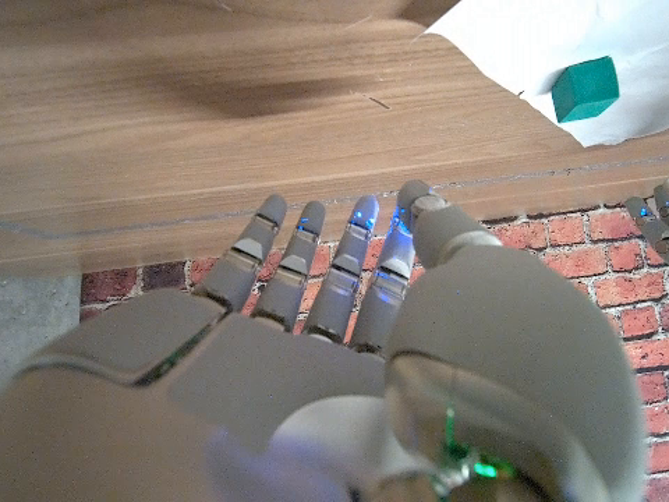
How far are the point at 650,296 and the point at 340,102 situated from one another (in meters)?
0.881

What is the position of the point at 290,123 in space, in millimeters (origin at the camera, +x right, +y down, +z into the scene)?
(-31, -85, 229)

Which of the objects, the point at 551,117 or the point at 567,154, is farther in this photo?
the point at 567,154

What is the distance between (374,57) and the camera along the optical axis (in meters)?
0.177

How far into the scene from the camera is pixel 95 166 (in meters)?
0.251

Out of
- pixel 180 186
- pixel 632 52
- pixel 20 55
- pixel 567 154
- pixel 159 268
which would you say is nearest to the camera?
pixel 20 55

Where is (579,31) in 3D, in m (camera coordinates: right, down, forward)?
(0.139, -0.115, 0.175)

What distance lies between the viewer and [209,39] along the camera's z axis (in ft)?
0.505

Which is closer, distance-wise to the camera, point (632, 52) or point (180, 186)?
point (632, 52)

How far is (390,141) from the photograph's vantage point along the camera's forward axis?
0.902 feet

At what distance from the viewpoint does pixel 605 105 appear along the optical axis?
209 mm

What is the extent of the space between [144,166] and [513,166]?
0.395 metres

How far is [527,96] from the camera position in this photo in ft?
0.756

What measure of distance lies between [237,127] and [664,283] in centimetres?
96.2

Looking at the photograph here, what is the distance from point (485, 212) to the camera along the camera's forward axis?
2.015ft

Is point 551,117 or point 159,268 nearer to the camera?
point 551,117

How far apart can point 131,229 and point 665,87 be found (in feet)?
1.841

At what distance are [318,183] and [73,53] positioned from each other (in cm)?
22.1

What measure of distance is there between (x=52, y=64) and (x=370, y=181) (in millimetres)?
273

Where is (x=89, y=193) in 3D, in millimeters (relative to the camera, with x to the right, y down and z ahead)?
(-226, -49, 296)

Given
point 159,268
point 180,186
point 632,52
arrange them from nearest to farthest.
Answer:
point 632,52
point 180,186
point 159,268

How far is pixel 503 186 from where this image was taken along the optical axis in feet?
1.494

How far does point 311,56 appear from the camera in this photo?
0.171 metres
